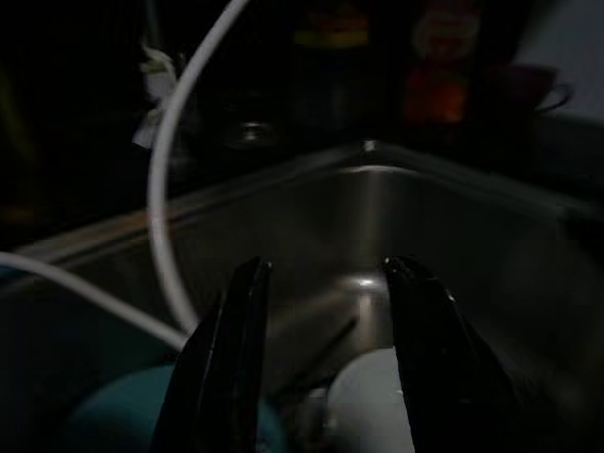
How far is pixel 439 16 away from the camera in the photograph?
49.6cm

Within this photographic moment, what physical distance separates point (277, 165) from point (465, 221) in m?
0.223

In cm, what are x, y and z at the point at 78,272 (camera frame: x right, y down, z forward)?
(-18.7, 3.9, 34.6)

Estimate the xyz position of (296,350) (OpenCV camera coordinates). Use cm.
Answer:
(-0.7, 14.6, 49.6)

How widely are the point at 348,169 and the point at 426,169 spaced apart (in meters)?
0.094

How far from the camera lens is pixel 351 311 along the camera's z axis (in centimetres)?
55.4

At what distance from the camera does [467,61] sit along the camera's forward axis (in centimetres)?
51.9

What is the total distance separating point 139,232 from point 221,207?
0.083 metres

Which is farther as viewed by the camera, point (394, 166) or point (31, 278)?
point (394, 166)

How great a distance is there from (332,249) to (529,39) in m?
0.418

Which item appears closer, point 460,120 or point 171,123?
point 171,123

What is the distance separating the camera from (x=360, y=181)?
52.5 centimetres

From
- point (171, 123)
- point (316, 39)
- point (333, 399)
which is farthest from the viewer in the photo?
point (316, 39)

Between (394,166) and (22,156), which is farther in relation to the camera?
(394,166)

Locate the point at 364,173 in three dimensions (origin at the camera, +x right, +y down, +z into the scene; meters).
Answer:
(0.078, -0.066, 0.523)

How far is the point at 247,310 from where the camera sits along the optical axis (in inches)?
3.34

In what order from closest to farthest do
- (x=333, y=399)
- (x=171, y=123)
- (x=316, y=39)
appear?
(x=171, y=123) < (x=333, y=399) < (x=316, y=39)

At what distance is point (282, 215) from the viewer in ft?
1.550

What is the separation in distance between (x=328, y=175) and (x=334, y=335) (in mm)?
197

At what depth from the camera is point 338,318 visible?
542 mm

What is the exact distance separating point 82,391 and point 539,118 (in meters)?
0.635

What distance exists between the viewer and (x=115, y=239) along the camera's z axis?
366 mm

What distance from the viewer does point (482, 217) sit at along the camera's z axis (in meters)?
0.457
